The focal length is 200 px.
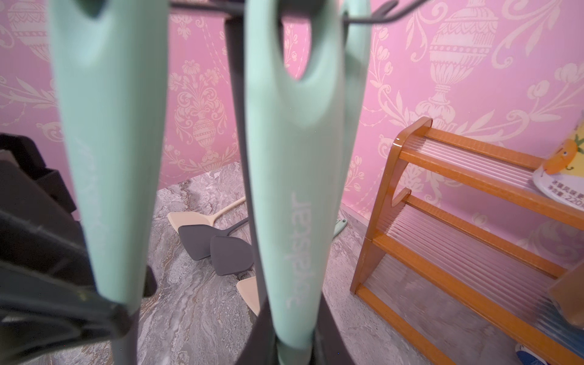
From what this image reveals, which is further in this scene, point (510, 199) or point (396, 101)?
point (396, 101)

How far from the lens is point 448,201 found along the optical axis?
1.327 ft

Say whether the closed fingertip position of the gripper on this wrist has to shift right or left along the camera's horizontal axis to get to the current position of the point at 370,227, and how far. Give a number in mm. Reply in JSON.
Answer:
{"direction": "right", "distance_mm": 114}

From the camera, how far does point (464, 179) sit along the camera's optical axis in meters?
0.199

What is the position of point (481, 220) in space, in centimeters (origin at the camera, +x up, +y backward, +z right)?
(-7.1, -37.2, 34.5)

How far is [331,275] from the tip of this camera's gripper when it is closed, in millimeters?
372

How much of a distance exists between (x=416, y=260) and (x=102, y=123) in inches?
13.21

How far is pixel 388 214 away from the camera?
1.043 feet

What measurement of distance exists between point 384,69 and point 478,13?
0.146 metres

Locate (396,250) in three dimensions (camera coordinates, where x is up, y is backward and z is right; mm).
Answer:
(-95, -292, 148)

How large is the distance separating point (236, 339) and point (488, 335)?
0.426 m

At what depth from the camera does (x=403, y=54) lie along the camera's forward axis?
0.379m

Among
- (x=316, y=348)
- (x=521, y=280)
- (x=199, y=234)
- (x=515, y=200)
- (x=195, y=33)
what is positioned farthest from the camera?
(x=195, y=33)

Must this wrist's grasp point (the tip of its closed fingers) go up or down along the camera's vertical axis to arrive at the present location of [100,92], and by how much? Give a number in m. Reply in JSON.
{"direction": "up", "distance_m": 0.068}

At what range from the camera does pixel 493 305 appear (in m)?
0.234

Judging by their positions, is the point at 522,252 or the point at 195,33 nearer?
the point at 522,252

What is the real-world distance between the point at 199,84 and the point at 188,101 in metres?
0.062

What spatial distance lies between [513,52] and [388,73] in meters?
0.174

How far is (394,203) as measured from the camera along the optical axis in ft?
1.115

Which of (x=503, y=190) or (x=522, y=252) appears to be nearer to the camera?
(x=503, y=190)

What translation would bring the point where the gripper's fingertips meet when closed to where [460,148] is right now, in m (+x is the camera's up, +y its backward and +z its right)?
(0.086, -0.162, 0.210)

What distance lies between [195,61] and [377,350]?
79.4 centimetres

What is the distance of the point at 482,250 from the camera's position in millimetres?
301

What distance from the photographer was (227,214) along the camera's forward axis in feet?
1.860

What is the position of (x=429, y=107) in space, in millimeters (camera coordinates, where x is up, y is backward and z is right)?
(122, -377, 252)

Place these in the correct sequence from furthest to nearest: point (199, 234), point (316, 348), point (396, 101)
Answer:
1. point (199, 234)
2. point (396, 101)
3. point (316, 348)

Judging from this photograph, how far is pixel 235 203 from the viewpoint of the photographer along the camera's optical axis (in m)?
0.588
